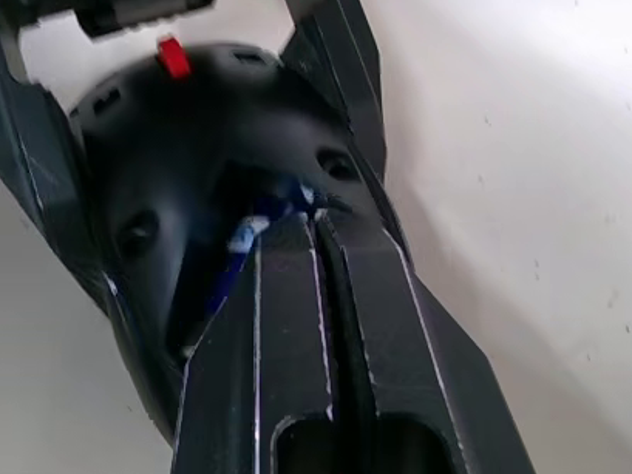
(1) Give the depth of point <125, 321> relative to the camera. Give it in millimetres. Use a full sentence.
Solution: The distance between the lens and point <125, 321> is 107 millimetres.
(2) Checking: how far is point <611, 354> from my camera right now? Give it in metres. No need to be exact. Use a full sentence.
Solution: Along the camera's viewing axis, point <611, 354> is 0.13 metres out.
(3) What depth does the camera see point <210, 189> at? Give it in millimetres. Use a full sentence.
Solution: Relative to the camera, point <210, 189> sits at a depth of 110 millimetres.
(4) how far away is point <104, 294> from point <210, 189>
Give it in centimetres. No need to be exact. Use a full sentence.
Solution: The segment joining point <210, 189> and point <104, 294> has a length of 3 centimetres.
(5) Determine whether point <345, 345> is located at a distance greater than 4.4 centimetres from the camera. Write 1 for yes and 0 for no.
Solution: 1
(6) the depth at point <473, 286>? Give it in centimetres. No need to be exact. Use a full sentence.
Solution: In camera coordinates, point <473, 286> has a depth of 14 centimetres.
